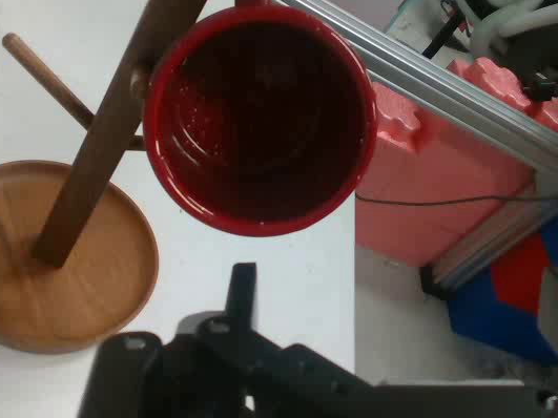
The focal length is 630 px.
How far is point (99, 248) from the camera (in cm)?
46.4
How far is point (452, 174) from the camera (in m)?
1.338
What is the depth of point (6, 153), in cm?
49.4
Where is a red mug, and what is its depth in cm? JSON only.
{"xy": [260, 105], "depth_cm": 35.2}
